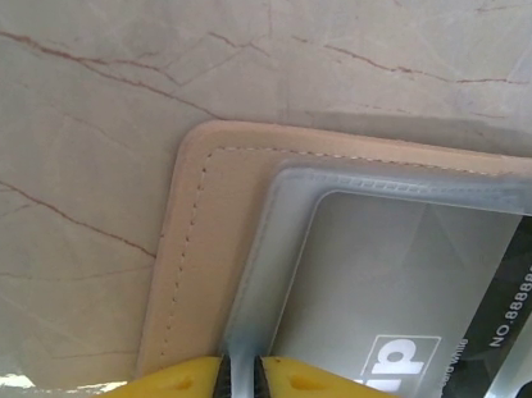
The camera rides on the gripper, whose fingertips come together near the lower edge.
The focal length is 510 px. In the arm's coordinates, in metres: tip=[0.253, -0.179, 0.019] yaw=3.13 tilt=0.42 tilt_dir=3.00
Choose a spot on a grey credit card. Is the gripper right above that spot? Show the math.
Grey credit card: at (414, 296)
Where the gripper would land: (241, 382)
Error right in the picture ~ 0.034 m
Error up in the picture ~ 0.012 m
Picture right, in the arm's axes = (cos(yaw), sin(yaw)) = (cos(3.13), sin(3.13)) = (-1.000, 0.012)
Picture up, in the arm's axes = (-sin(yaw), cos(yaw)) = (-0.012, -1.000)
Move = error right * picture right + error up * picture up = 0.034 * (-1.000, 0.012) + 0.012 * (-0.012, -1.000) = (-0.034, -0.012) m
Goal = tip + move = (0.253, -0.179) + (-0.034, -0.012) = (0.219, -0.191) m
Distance to move = sqrt((-0.034)**2 + (-0.012)**2) = 0.036 m
Lined up (within 0.02 m)? 0.036 >= 0.02, so no
